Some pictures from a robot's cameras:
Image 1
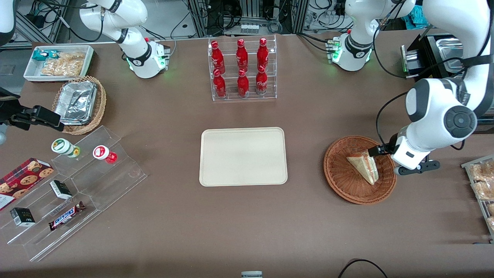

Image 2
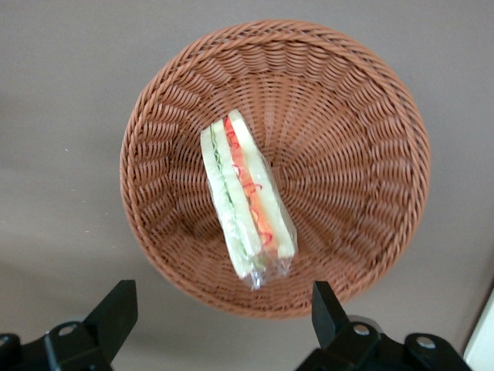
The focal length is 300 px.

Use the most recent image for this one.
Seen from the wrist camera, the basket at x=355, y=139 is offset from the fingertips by twelve centimetres to the right.
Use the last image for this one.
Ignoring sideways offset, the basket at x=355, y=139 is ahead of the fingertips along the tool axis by sixteen centimetres.
